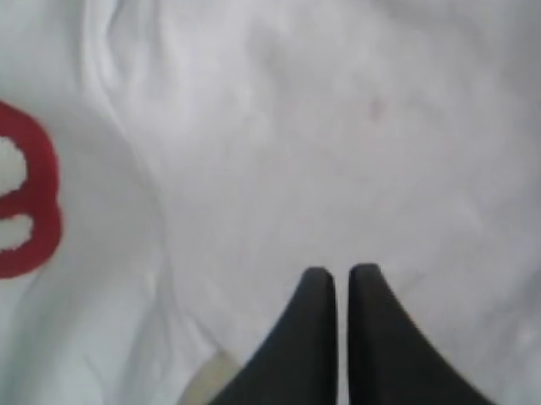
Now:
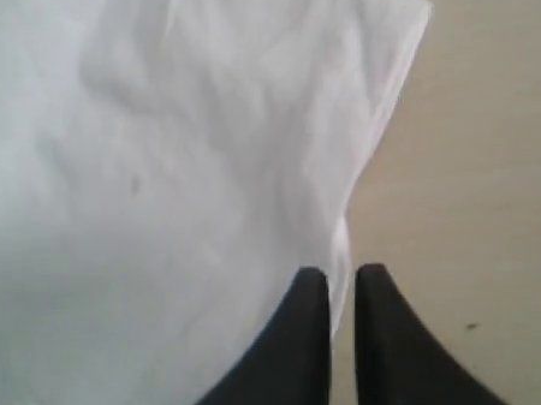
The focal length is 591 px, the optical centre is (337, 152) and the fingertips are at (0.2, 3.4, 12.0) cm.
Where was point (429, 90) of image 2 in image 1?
out of view
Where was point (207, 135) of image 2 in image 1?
[502, 64]
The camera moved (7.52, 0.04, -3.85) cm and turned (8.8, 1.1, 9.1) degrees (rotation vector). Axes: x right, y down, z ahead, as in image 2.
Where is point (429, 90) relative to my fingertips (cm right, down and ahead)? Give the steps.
Same point in image 1: out of view, so can't triangulate
Depth by eye ≈ 15.6 cm
Right of the camera = (x − centre x) × depth / focal length = (429 − 337) × 15.6 / 591 = 2.4 cm
Down from the camera = (y − centre y) × depth / focal length = (90 − 152) × 15.6 / 591 = -1.6 cm
From the fingertips = (right, down, depth) − fingertips = (2.4, -1.6, 15.6) − (0.2, 3.4, 12.0) = (2.2, -5.0, 3.6) cm
Between the fingers? no
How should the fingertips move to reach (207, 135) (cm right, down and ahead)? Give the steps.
Same point in image 1: (502, 64)
Lens distortion: small
Without the rotation = (502, 64) rotated by (-8.8, -1.1, -9.1) degrees = (479, 132)
Shift in x = 479 − 207 = 272 px
Pixels from centre = 479 − 337 = 142 px
Depth = (focal length × move right − pixels from centre × move ahead) / shift = (591 × 7.52 − 142 × (-3.85)) / 272 = (4444.32 − (-546.7)) / 272 = 4991.02 / 272 = 18.3 cm
Right of the camera = (x − centre x) × depth / focal length = (207 − 337) × 18.3 / 591 = -4.0 cm
Down from the camera = (y − centre y) × depth / focal length = (135 − 152) × 18.3 / 591 = -0.5 cm
From the fingertips = (right, down, depth) − fingertips = (-4.0, -0.5, 18.3) − (0.2, 3.4, 12.0) = (-4.2, -3.9, 6.3) cm
Between the fingers? no
